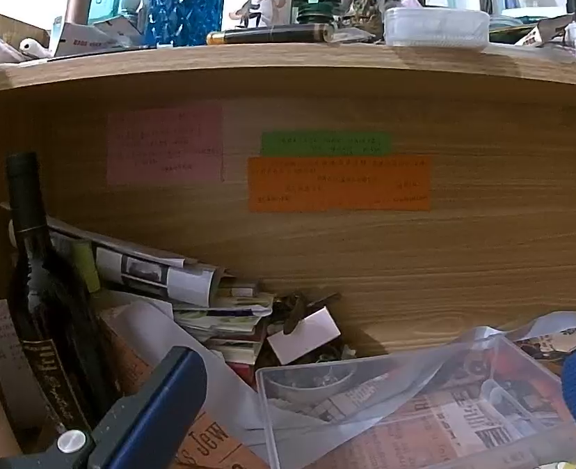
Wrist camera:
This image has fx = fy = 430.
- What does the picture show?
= A cluttered wooden shelf holds a dark wine bottle, stacked papers and a clear plastic container, with colored notes stuck to the back panel and more items on the shelf above.
- Compared with point (339, 300), is point (370, 92) closer to the camera?
= Yes.
- Please tell me the depth of point (93, 93) as seen from the camera. (Unit: cm)
= 36.0
- If I'm looking through this camera, how far away is point (423, 106) (cm)?
= 45.0
- Find the depth of the dark wine bottle at (37, 295). (Unit: cm)
= 27.8
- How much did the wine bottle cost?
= Can't tell from the photo.
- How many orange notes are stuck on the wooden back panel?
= There is one orange note on the wooden panel.
